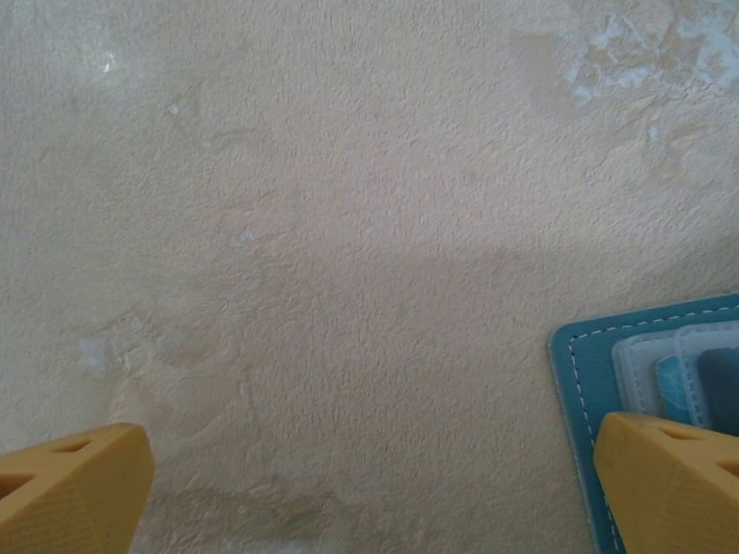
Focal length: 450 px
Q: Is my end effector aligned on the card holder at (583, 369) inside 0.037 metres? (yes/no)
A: no
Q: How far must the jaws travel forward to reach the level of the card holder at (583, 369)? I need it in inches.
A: 0.3 inches
